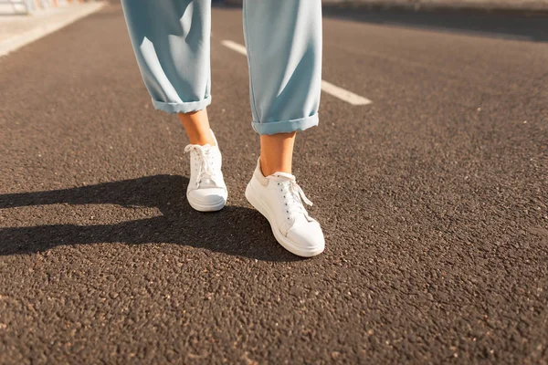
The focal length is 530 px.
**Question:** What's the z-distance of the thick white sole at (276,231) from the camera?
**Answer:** 4.0 feet

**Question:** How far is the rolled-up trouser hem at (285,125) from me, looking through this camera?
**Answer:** 3.8 feet

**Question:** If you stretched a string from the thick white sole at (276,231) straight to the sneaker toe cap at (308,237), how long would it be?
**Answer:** 0.3 feet

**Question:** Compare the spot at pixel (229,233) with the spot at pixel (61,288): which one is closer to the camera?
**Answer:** The spot at pixel (61,288)

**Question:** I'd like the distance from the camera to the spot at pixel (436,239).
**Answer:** 4.0 feet

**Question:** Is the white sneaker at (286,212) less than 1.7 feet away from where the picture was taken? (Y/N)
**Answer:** N

